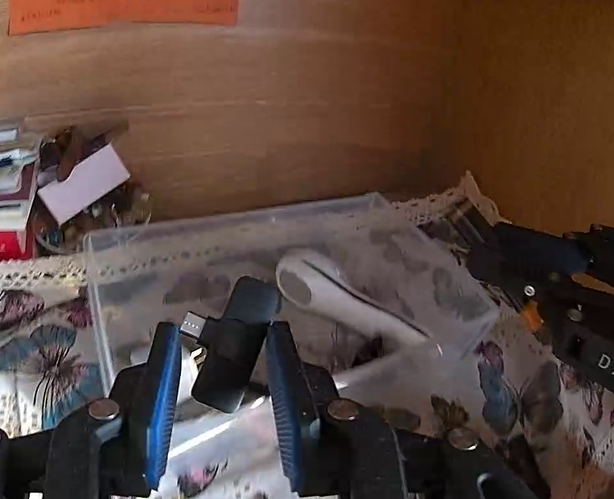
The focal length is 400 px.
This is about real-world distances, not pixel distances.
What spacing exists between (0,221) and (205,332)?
0.690 feet

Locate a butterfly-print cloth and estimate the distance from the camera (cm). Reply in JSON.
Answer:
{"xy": [42, 347], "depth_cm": 22.5}

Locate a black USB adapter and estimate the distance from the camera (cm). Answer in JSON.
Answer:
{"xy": [234, 347], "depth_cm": 11.7}

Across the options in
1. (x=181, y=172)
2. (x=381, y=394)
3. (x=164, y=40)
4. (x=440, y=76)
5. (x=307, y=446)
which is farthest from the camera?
(x=440, y=76)

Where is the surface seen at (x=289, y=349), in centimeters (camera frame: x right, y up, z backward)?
(-0.4, -2.7, -10.6)

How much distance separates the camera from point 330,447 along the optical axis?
75mm

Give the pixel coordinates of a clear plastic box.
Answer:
(353, 218)

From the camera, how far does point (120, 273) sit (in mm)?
296

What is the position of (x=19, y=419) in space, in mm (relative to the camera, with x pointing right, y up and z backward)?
(-175, -113, -185)

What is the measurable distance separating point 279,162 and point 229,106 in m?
0.095

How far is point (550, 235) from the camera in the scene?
17.9 cm

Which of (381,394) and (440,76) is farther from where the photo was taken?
(440,76)

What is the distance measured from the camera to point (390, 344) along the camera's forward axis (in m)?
0.295

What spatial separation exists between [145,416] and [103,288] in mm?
247

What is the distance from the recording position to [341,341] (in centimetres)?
30.9

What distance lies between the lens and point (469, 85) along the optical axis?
462 millimetres

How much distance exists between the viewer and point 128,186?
33.3 cm

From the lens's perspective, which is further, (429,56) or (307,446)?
(429,56)

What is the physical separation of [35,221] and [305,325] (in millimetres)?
239

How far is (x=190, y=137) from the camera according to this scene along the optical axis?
0.370 m
